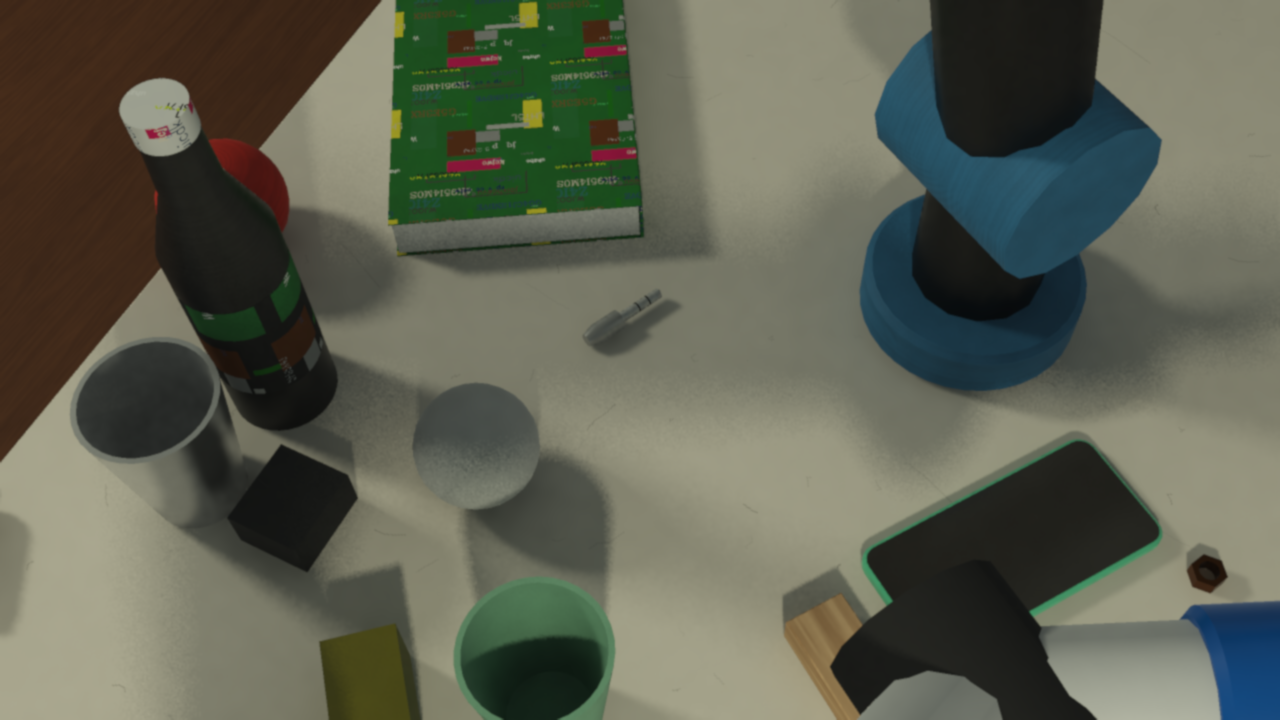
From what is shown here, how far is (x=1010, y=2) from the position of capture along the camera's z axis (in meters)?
0.544

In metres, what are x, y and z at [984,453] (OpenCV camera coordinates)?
(0.188, 0.051, 0.753)

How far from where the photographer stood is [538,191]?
2.703 ft

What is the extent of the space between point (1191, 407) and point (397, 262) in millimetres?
467

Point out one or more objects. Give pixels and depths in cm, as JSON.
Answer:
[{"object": "bottle", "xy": [229, 267], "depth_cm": 65.6}, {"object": "phone", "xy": [1027, 531], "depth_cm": 71.8}]

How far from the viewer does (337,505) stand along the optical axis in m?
0.730

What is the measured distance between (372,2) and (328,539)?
5.438 ft

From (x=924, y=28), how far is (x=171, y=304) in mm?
521

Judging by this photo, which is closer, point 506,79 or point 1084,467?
point 1084,467

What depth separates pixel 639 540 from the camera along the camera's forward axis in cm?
73.1

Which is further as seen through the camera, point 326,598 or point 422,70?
point 422,70

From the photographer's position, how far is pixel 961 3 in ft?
1.833

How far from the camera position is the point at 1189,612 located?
448 mm

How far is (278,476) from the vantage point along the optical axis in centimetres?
72.8

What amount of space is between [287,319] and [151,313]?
16.0 centimetres

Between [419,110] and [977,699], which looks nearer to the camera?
[977,699]

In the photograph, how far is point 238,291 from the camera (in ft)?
2.191

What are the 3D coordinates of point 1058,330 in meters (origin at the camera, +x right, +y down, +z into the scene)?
(0.229, -0.016, 0.754)
